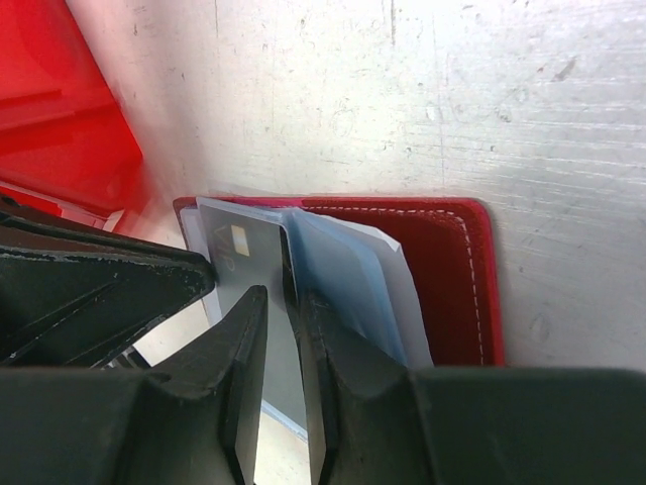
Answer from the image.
The range from the camera to the bright-red hard plastic tray @ (18,91) is 0.188 m.
The camera is separated from the card holder @ (457,273) by 0.101 m.
In camera coordinates, the scuffed white worktop @ (472,91) has a depth of 0.086 m.
Measured from the camera, the surface at (70,306) sits behind the surface at (458,364) by 0.043 m.
The camera sees the surface at (336,56) at a depth of 0.106 m.
